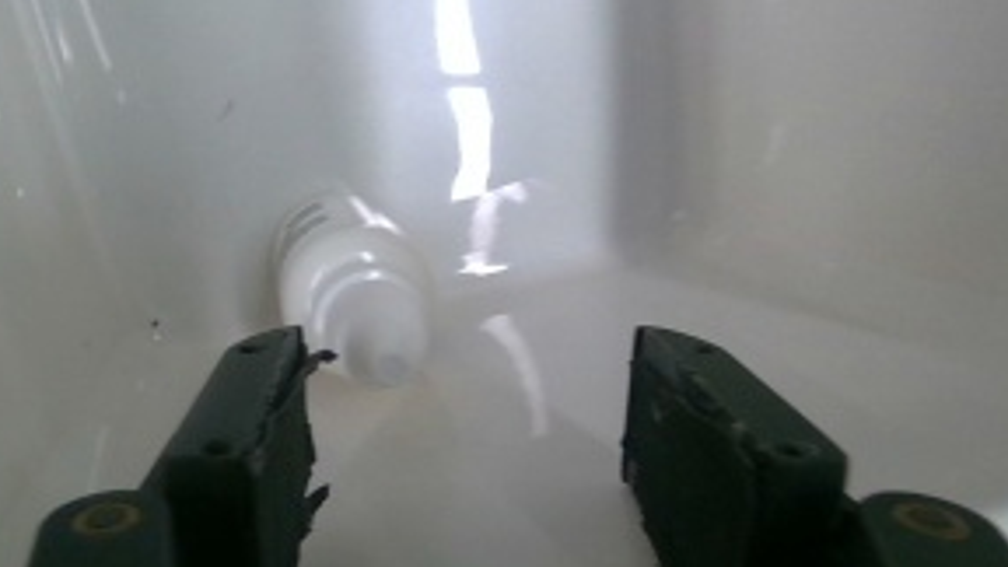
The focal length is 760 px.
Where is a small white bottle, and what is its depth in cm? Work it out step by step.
Location: (351, 267)
Opposite edges: (281, 290), (428, 290)
Size in pixels = 428 - 281 = 147 px
True size ~ 3.4 cm
Depth = focal length * true size / size in pixels = 760 * 3.4 / 147 = 17.6 cm
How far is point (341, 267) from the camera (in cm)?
16.9
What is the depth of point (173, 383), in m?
0.186
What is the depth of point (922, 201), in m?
0.143
